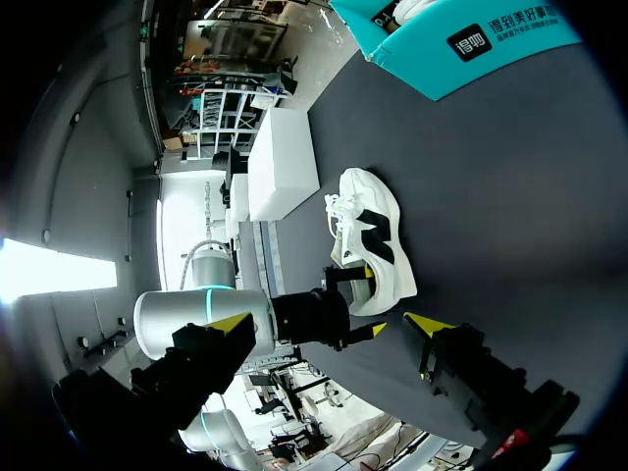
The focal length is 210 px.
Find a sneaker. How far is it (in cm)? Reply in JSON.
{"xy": [365, 210], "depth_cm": 35.8}
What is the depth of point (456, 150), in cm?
24.8
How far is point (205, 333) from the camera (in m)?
0.069
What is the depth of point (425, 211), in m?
0.316
